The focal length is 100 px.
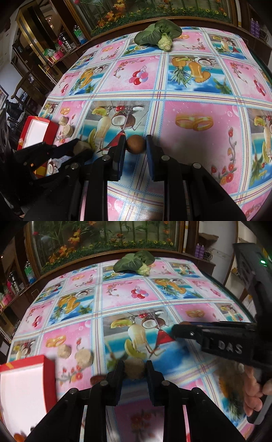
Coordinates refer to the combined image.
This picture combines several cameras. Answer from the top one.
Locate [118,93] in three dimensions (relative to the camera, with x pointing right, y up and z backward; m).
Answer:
(-0.031, 0.035, -0.194)

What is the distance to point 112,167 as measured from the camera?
0.070 m

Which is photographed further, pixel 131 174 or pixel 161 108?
pixel 161 108

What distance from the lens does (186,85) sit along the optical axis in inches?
6.08

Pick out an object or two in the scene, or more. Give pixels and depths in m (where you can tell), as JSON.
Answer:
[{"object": "round brown fruit", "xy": [135, 144], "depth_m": 0.108}, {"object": "box", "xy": [36, 131]}]

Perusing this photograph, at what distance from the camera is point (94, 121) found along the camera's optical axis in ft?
0.581

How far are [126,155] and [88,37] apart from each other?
147.5 centimetres

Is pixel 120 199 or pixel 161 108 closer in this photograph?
pixel 120 199

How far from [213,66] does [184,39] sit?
0.525 feet

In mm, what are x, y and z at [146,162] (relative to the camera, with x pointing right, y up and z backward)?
(14, -60, -115)

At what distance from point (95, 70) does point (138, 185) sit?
31.4 centimetres

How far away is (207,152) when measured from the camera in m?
0.094

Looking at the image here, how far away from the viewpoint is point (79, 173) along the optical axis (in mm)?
60

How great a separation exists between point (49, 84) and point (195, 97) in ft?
12.186

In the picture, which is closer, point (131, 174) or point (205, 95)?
point (131, 174)

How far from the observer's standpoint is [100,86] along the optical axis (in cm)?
23.1

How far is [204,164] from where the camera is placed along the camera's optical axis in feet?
0.292

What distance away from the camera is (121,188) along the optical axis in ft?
0.340
